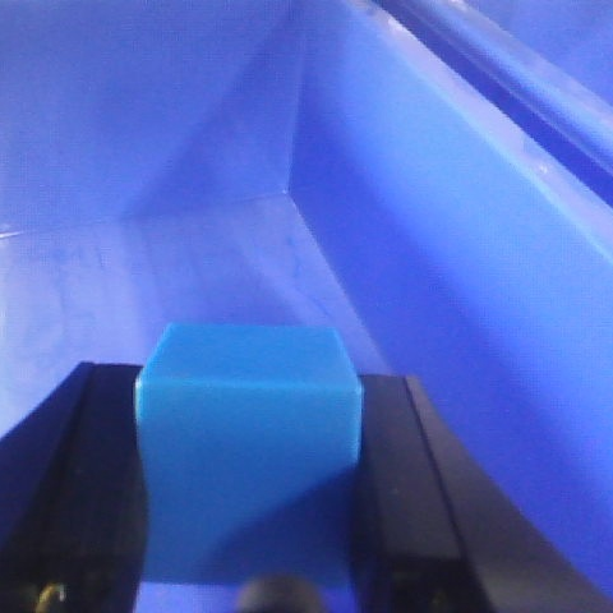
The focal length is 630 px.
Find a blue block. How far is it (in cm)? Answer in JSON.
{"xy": [248, 409], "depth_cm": 9.0}
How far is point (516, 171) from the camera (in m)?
0.236
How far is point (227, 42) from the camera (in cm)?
40.0
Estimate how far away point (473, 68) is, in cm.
31.4
